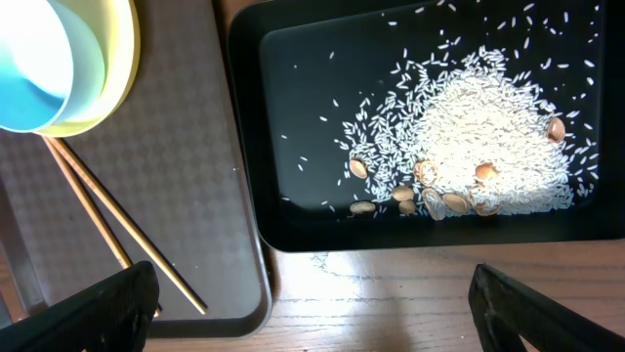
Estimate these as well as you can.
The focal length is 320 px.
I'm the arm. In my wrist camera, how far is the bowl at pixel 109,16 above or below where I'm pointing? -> 8.3cm up in the tool frame.
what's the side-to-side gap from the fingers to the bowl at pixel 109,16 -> 17.6cm left or so.
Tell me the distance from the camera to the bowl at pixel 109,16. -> Somewhere near 27.5cm.
